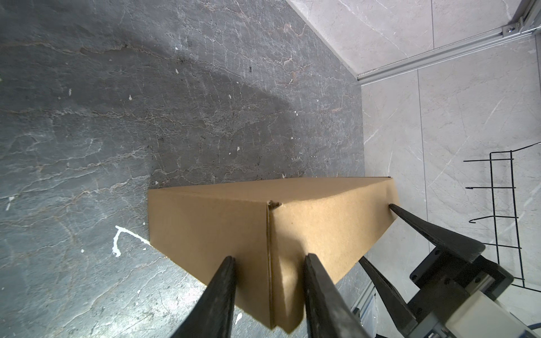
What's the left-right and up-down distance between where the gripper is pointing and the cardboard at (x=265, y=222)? Aiming the tool tip at the cardboard without moving forward requires 0.002m left and 0.033m up.
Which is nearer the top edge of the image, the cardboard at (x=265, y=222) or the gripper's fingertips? The cardboard at (x=265, y=222) is closer to the top edge than the gripper's fingertips.
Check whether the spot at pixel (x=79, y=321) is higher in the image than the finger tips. No.
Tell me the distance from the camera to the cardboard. From where the picture was taken, the cardboard is about 0.077m away.
